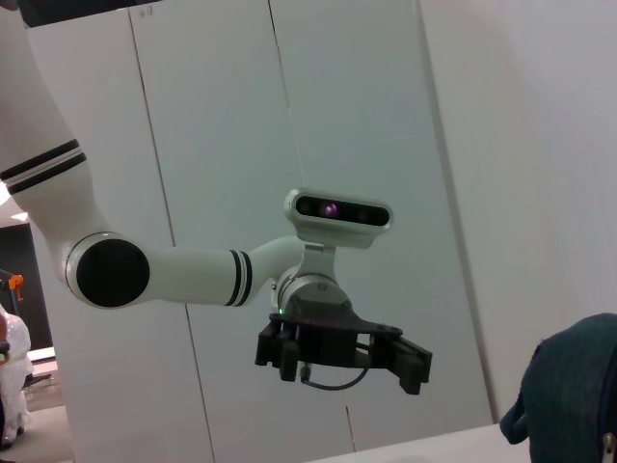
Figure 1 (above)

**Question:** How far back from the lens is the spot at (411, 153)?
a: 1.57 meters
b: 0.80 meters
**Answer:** a

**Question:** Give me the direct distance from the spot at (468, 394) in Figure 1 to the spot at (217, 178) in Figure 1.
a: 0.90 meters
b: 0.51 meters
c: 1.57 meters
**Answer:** a

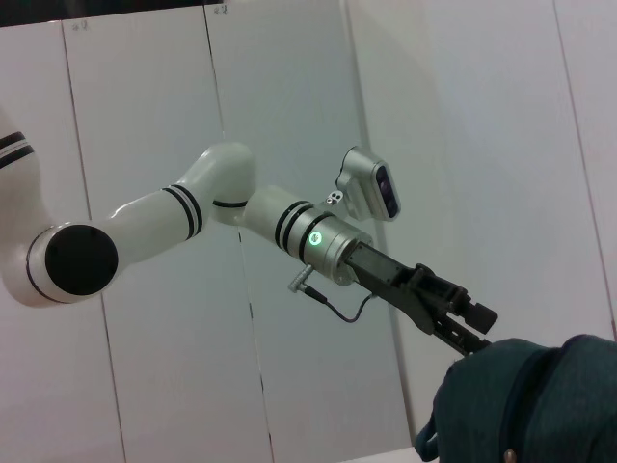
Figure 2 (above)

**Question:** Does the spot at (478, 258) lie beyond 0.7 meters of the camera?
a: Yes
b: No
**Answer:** a

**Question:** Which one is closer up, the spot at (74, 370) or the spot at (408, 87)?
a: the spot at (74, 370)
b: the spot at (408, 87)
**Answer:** b

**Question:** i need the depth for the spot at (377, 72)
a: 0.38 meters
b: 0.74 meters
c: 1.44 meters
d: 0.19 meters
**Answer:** c

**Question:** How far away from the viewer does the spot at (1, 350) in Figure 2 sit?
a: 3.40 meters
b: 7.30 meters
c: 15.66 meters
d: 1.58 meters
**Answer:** d

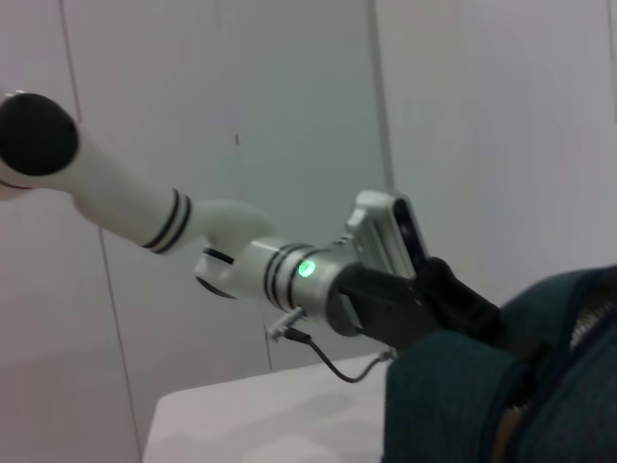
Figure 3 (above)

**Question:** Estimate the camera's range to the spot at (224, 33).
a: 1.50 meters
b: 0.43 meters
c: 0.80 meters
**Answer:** a

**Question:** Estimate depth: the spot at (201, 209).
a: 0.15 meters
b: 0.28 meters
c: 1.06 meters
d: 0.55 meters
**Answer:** d

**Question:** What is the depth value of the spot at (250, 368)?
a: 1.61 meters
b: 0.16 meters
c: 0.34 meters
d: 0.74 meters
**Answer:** a

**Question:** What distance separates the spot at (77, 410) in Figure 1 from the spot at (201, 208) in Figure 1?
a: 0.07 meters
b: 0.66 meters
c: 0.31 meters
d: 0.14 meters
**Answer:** b

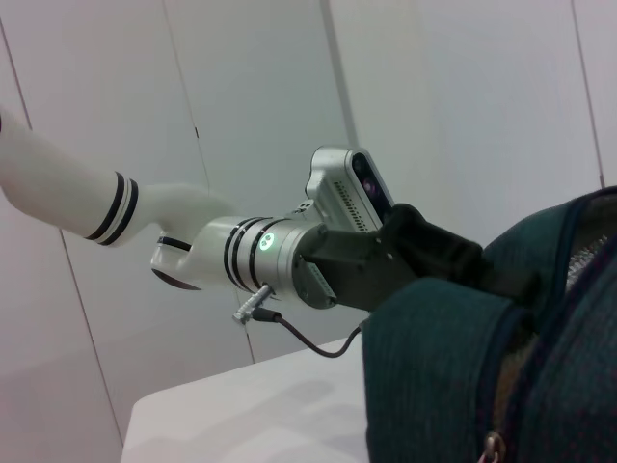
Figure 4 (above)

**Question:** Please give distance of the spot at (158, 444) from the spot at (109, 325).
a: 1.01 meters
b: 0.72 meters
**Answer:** a

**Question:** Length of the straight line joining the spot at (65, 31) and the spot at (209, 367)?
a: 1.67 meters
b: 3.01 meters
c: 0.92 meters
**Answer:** c

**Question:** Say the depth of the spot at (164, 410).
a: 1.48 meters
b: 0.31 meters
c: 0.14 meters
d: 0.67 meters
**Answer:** d

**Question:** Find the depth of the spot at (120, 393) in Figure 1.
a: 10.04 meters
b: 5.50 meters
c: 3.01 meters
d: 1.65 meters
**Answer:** d

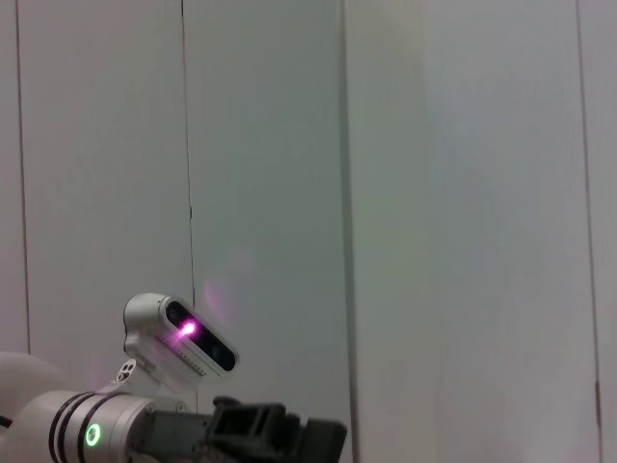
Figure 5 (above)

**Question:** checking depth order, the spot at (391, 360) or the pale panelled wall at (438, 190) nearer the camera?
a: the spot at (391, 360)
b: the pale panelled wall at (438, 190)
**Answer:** b

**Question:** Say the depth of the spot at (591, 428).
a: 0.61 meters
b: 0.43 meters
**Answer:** a

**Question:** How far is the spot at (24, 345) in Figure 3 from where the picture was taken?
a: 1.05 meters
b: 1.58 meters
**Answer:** b

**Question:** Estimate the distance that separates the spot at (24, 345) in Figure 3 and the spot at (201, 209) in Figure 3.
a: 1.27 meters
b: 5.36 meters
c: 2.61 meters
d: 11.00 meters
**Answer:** a

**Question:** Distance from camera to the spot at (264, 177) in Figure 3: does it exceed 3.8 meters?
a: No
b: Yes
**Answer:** a

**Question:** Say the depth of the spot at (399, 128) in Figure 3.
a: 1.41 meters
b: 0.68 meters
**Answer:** a

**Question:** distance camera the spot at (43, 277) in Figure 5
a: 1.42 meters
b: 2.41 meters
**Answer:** a

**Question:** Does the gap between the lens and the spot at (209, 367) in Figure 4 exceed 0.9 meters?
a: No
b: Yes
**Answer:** b

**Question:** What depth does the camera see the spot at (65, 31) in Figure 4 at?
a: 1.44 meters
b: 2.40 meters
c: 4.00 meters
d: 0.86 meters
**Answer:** a

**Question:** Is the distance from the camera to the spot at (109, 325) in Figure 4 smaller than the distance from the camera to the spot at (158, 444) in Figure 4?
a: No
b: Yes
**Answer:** a

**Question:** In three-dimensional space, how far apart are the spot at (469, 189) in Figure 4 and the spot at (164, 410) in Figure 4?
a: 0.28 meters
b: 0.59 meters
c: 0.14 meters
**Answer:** b

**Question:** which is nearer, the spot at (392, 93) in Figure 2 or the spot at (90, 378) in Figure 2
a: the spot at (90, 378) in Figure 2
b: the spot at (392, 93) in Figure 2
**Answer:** b

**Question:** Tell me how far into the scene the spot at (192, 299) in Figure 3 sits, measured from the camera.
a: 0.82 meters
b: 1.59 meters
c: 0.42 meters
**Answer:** b

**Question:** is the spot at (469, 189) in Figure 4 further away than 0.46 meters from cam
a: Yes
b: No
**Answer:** a

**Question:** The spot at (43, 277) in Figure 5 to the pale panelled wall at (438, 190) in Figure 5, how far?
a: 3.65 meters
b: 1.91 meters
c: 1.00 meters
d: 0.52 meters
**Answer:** c

